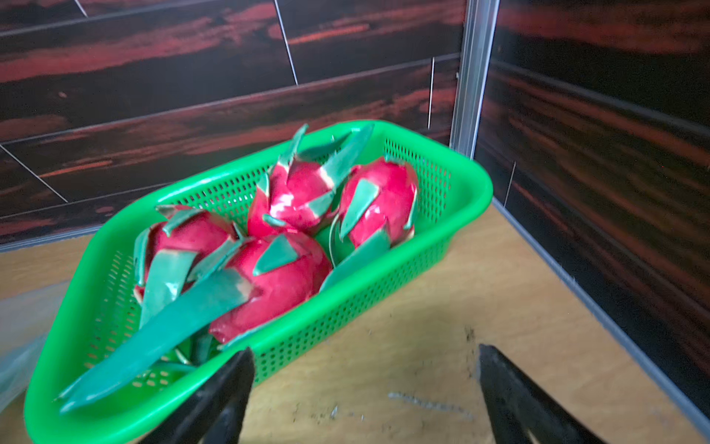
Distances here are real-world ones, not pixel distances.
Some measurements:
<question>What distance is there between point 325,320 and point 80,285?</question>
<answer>19.7 cm or so.</answer>
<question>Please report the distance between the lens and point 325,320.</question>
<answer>About 20.9 cm from the camera.</answer>
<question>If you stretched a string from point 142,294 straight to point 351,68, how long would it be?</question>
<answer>Best guess: 37.6 cm.</answer>
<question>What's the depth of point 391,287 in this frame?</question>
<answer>Looks like 24.9 cm.</answer>
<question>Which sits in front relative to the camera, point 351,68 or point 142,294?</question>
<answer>Point 142,294 is closest.</answer>
